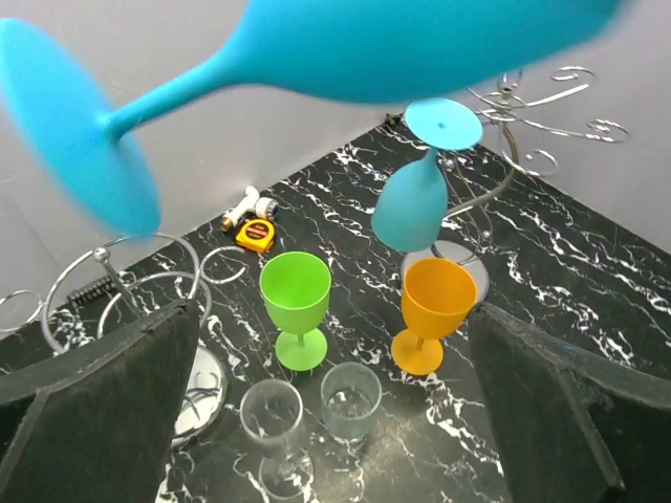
the point at (488, 21) camera range ... 4.7 in
the point at (6, 193) camera range ... 21.7 in
the point at (47, 87) camera range ... 5.2 in
the point at (384, 285) camera range ... 28.7 in
the point at (496, 57) camera range ... 5.1 in
